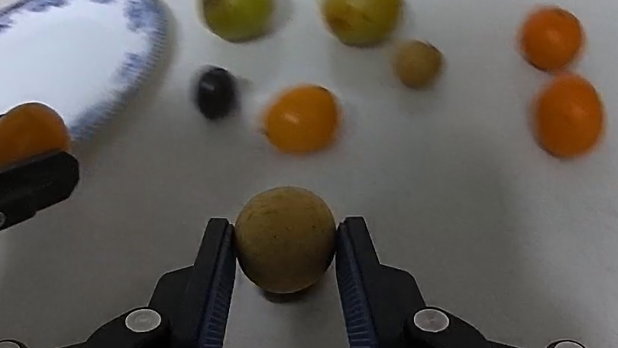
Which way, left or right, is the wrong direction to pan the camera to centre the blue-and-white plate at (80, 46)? right
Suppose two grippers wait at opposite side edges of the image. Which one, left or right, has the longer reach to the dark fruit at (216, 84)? right
